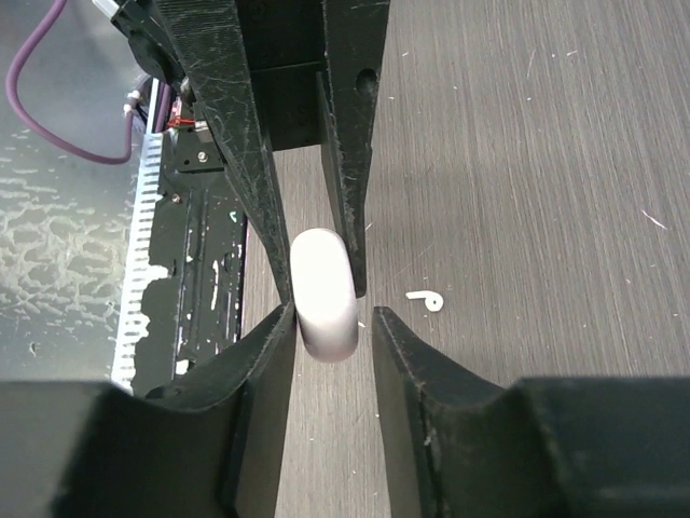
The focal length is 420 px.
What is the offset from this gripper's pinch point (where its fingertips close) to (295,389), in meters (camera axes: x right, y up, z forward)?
(-0.037, -0.094, 0.229)

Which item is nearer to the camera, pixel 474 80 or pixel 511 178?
pixel 511 178

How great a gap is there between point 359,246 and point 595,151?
1.109 feet

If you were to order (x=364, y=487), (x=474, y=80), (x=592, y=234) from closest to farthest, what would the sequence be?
(x=364, y=487)
(x=592, y=234)
(x=474, y=80)

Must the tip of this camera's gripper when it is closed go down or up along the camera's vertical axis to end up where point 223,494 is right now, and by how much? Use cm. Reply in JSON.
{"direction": "down", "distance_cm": 2.0}

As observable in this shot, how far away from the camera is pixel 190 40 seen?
122mm

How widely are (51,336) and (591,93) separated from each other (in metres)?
0.593

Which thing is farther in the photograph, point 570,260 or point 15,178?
point 15,178

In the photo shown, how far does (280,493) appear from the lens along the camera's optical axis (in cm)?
35.7

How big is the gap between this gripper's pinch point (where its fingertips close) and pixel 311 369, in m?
0.245

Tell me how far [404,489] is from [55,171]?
22.05 inches

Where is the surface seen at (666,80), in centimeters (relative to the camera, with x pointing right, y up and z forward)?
(30.8, 17.3, 39.5)

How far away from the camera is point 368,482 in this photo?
34.7 cm

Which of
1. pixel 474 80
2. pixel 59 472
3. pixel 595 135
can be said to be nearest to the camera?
pixel 59 472

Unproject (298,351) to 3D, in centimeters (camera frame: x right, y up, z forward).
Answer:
(-3.7, -8.0, 38.7)

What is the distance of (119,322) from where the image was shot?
0.424 metres

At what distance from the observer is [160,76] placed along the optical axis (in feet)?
1.280

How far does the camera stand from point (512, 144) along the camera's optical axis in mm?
405

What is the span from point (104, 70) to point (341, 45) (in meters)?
0.522

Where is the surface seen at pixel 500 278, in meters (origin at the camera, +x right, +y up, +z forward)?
(0.142, -0.013, 0.373)

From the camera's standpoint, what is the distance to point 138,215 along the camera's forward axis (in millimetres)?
455

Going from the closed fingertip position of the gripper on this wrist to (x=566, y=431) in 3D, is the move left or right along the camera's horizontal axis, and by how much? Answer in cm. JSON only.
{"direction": "right", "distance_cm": 1.9}

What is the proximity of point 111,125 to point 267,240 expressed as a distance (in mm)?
447

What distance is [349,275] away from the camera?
143 mm

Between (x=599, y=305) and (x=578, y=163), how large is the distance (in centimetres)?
13.3

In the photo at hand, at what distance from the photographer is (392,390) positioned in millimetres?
94

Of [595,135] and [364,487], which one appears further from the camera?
[595,135]
